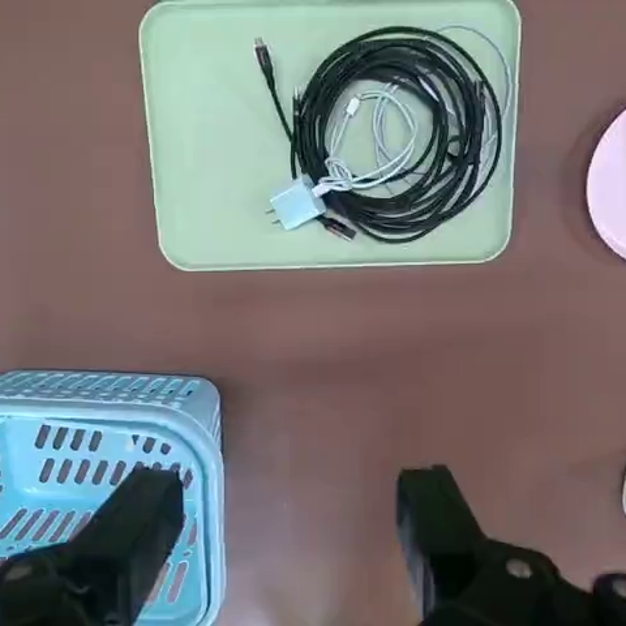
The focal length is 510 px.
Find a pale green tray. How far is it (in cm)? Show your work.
Pixel: (217, 155)
Endpoints: (148, 135), (515, 135)
Apparent size = 515 - 148 = 367 px
Actual size ≈ 38.3 cm
Depth = focal length * actual size / apparent size = 510 * 38.3 / 367 = 53.2 cm
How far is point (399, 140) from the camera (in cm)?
52.6
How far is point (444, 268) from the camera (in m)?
0.557
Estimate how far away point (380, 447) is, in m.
0.608
